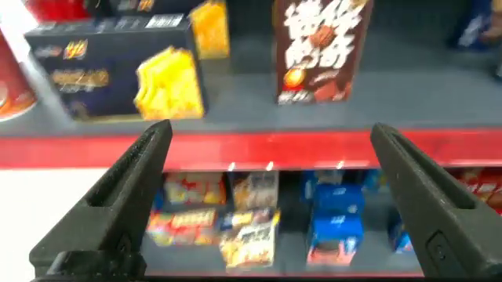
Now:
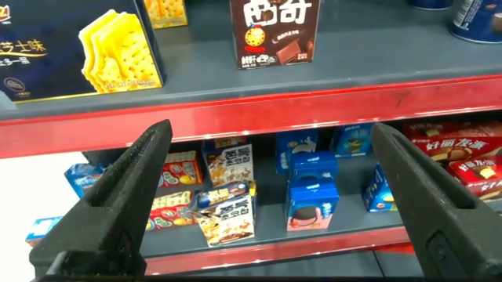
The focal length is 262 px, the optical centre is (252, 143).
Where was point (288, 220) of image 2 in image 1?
[309, 252]
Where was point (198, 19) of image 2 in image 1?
[238, 49]
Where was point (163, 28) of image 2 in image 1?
[205, 59]
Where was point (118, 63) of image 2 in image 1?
[167, 94]
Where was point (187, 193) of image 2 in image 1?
[211, 214]
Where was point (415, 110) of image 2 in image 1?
[453, 159]
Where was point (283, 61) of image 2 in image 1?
[318, 101]
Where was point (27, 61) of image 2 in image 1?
[91, 90]
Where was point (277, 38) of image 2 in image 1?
[314, 80]
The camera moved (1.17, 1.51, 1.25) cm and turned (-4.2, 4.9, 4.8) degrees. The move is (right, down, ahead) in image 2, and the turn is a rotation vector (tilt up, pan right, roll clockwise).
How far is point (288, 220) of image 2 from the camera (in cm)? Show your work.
In image 1: (309, 252)
Lens distortion: small
Without the rotation = (309, 252) rotated by (4.2, -4.9, -4.8) degrees = (292, 225)
Disparity in y = 225 − 220 = 5 px, too small to triangulate
Depth by eye ≈ 56.6 cm
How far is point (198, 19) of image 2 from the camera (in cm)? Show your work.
In image 1: (238, 49)
Lens distortion: small
Without the rotation = (238, 49) rotated by (4.2, -4.9, -4.8) degrees = (206, 28)
Disparity in y = 28 − 19 = 9 px, too small to triangulate
Depth by eye ≈ 41.8 cm
